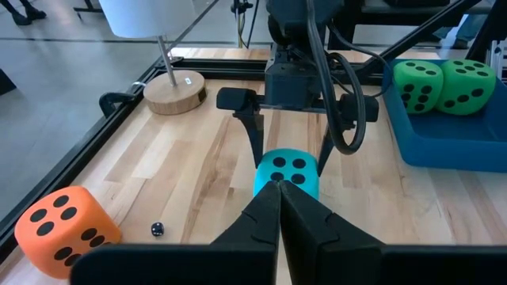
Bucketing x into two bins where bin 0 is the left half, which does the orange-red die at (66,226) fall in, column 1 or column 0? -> Column 0.
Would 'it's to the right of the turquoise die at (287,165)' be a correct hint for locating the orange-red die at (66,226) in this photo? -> No.
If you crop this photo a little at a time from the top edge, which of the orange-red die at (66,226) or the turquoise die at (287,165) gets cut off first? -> The turquoise die.
